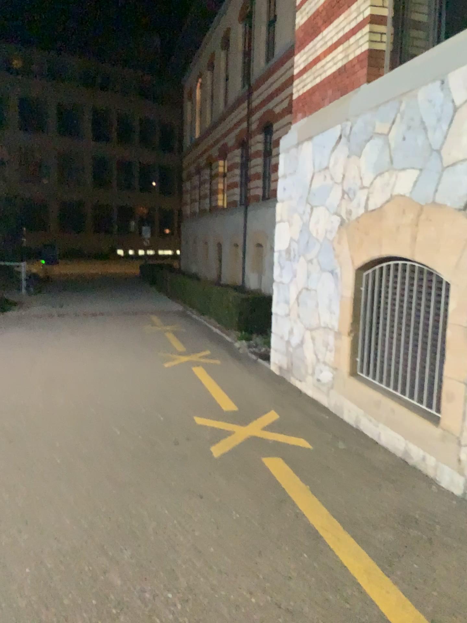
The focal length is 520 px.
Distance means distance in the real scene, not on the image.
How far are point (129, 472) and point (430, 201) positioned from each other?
2.79 meters

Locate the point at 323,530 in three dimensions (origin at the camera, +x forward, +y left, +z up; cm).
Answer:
(287, -50, -124)

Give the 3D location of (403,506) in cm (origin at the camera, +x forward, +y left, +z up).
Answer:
(315, -103, -122)

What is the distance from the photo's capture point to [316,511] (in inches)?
122

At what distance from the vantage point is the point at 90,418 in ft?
15.8

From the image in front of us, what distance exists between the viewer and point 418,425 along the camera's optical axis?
3.74 meters

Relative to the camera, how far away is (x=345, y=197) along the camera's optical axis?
475 cm

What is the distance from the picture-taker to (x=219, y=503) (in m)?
3.21

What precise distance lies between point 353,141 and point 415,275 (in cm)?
143

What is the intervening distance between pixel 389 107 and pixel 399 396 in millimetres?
2265

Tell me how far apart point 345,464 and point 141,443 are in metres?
1.62

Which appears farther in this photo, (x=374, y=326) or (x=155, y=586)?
(x=374, y=326)

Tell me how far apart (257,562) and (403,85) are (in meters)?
3.35

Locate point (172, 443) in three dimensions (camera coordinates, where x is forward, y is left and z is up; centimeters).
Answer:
(422, 48, -112)

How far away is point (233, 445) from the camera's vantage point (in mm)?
4160

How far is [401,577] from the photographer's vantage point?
2.47 meters

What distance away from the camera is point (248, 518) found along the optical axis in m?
3.03

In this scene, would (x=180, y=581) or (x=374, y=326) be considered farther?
(x=374, y=326)

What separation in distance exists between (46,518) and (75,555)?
18.5 inches

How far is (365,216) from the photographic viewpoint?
175 inches
